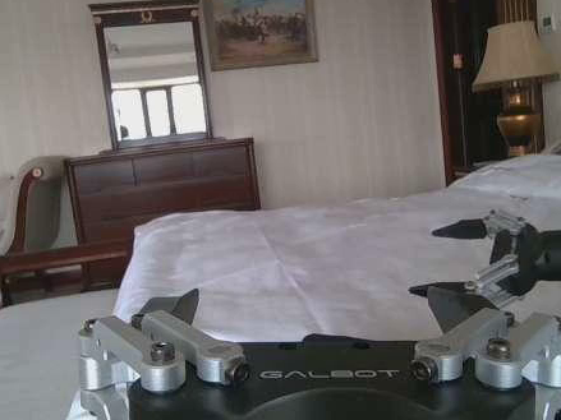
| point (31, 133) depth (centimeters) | 343.4 |
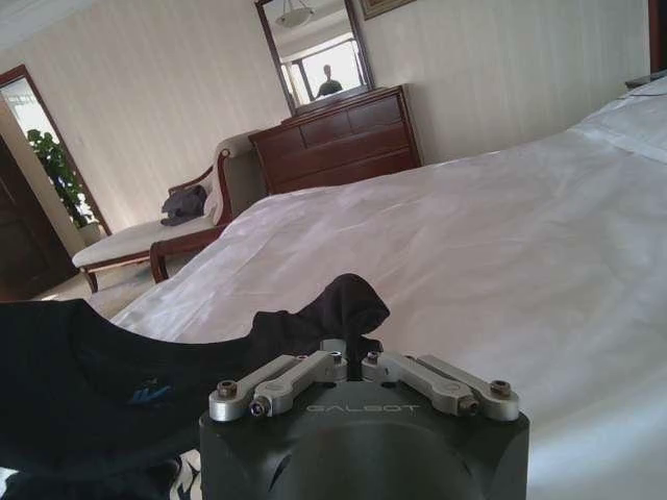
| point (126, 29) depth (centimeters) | 340.0 |
